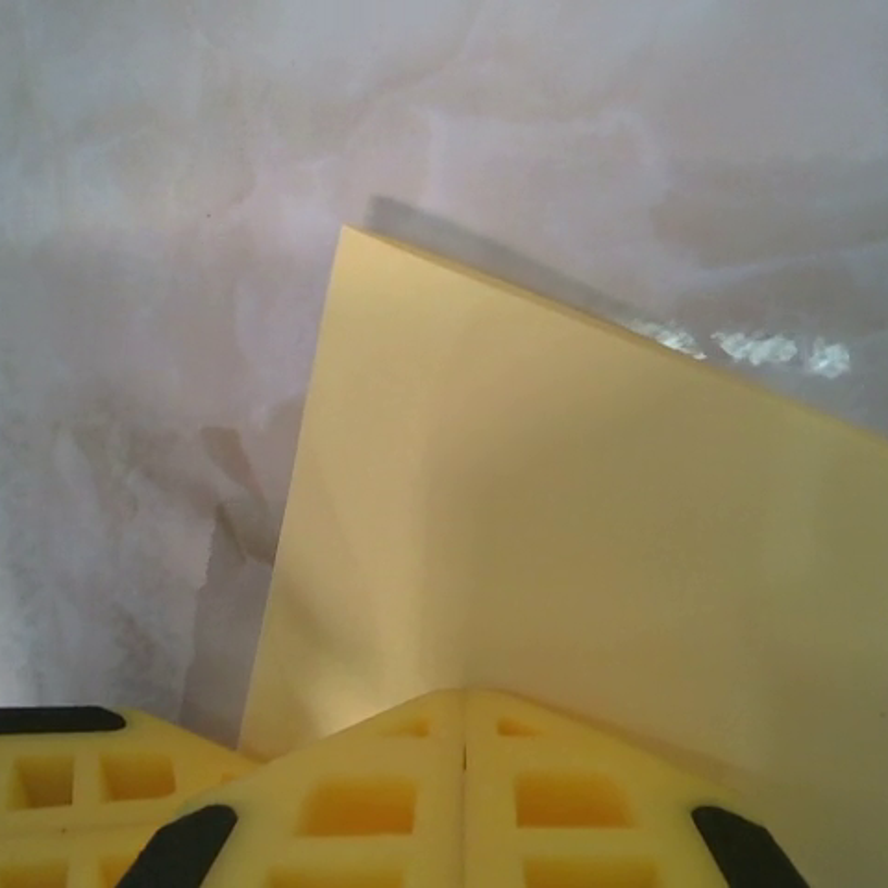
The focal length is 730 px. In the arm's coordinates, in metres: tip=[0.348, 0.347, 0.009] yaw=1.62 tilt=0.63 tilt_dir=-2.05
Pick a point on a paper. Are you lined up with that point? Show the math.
Paper: pixel (544, 507)
Spot straight below the gripper: (471, 724)
Gap right in the image ≈ 0.011 m
Gap up in the image ≈ 0.031 m
Image right, in the arm's axes = (cos(yaw), sin(yaw)) = (cos(1.62), sin(1.62)) = (-0.049, 0.999)
Image up, in the arm's axes = (-sin(yaw), cos(yaw)) = (-0.999, -0.049)
Move = gap right * image right + gap up * image up = 0.011 * (-0.049, 0.999) + 0.031 * (-0.999, -0.049) = (-0.032, 0.009) m
New position = tip + move = (0.348, 0.347) + (-0.032, 0.009) = (0.316, 0.356) m
Distance to move = sqrt((-0.032)^2 + 0.009^2) = 0.033 m
Lined up (within 0.02 m)? 0.033 >= 0.02, so no
